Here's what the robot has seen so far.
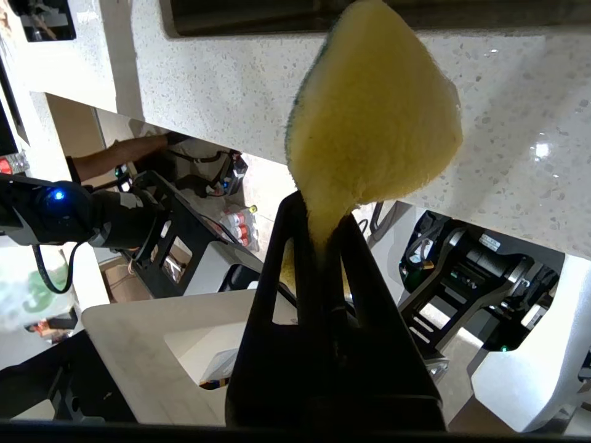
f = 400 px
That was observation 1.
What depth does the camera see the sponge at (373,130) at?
10.7 cm
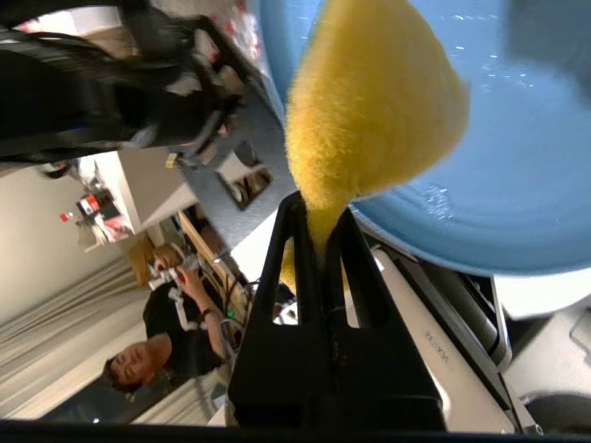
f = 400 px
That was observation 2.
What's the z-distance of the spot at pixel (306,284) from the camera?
9.3 cm
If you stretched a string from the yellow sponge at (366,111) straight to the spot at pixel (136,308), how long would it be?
387.7 cm
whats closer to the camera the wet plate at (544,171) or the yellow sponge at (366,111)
the yellow sponge
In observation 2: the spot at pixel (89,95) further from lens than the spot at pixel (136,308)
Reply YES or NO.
NO
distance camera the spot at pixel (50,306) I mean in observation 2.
352.9 cm
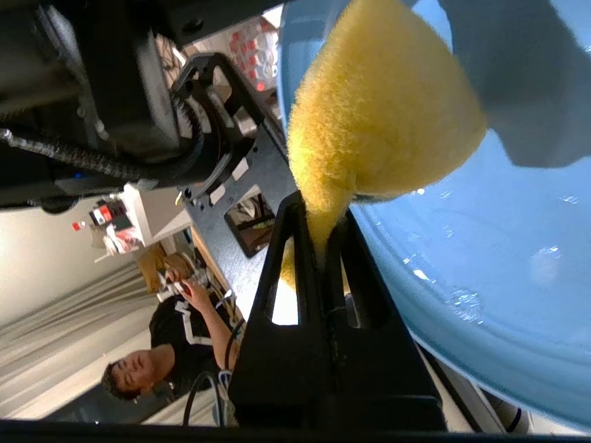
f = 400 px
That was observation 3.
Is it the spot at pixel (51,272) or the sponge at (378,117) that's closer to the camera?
the sponge at (378,117)
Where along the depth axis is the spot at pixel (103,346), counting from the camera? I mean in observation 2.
341.8 cm
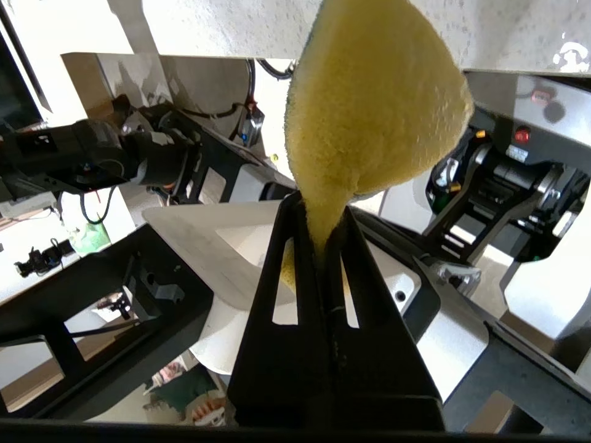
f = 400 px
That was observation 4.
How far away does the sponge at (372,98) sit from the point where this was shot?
10.6 cm
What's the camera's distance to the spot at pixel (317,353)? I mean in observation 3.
7.7 cm
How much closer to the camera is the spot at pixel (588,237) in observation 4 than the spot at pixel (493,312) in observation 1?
17.5 cm
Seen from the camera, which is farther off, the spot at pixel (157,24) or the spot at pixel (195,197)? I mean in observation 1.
the spot at pixel (195,197)
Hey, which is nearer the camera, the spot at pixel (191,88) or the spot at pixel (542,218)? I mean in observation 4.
the spot at pixel (542,218)
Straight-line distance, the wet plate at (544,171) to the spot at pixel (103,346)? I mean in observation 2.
388.6 cm
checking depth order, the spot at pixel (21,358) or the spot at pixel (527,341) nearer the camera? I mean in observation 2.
the spot at pixel (527,341)
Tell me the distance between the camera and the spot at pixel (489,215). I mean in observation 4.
92.2 cm
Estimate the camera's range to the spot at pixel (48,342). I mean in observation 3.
341.0 cm
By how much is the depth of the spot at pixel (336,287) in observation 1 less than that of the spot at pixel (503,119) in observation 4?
75.3 cm
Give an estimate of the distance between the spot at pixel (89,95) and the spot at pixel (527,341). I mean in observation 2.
116.6 cm
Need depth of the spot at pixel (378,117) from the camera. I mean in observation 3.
10.6 cm
